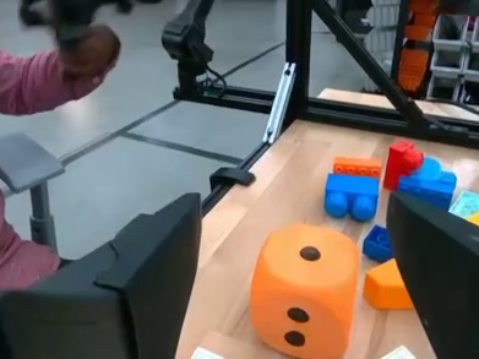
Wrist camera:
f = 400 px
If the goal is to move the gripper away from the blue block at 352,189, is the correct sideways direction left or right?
left
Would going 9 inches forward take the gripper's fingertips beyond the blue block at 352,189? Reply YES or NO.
NO
